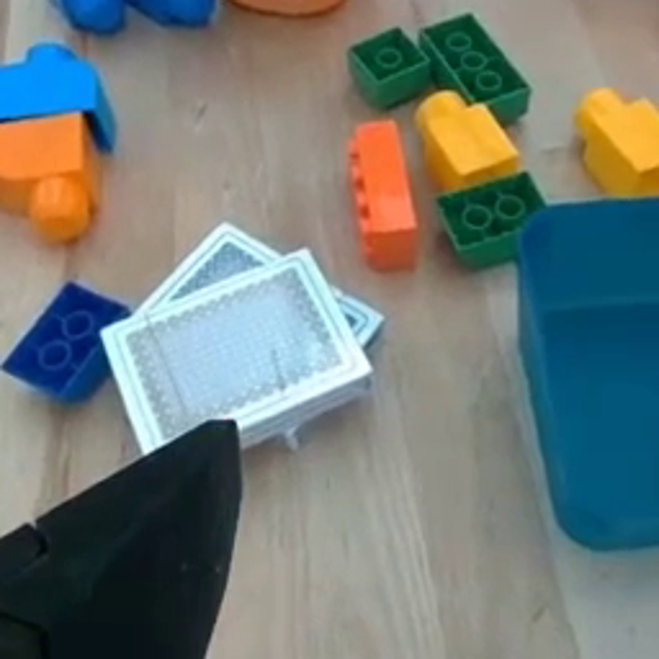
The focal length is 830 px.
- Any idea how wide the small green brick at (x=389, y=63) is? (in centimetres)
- 3.8 centimetres
